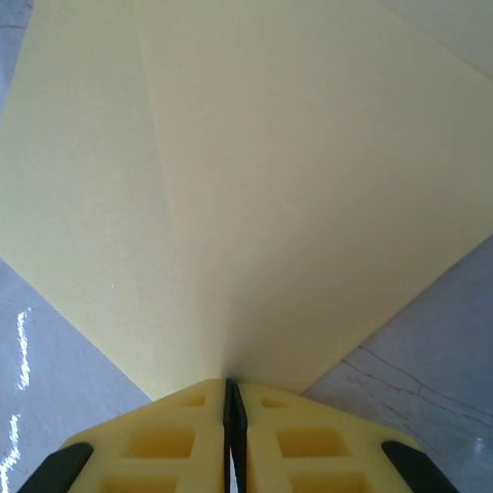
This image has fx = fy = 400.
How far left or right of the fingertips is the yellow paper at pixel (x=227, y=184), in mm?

Left by 2 millimeters

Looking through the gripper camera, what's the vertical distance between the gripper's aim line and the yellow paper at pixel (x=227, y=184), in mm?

Up by 51 millimeters

